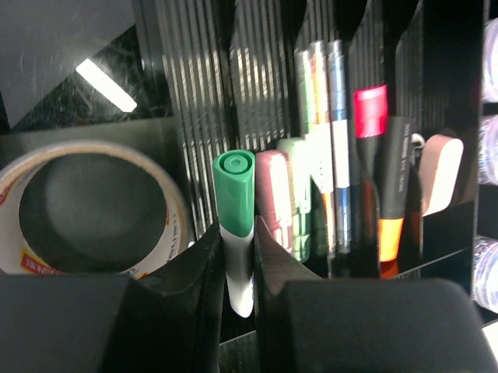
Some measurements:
Operator: Horizontally, relative to the green marker at (294, 148), is the pink cap at (370, 100) left or right in the picture?
Robot: Right.
Operator: Moving the pink cap at (370, 100) horizontally to reach the pink marker at (272, 169): right or left?
Robot: Left.
Operator: I'm curious, is the pink cap at (370, 100) narrower than 0.06 m? Yes or no?
Robot: Yes.
Operator: The pink marker at (272, 169) stays where it is. Does the pink cap at (370, 100) need to move up or down in the image to get there?
Robot: Down.
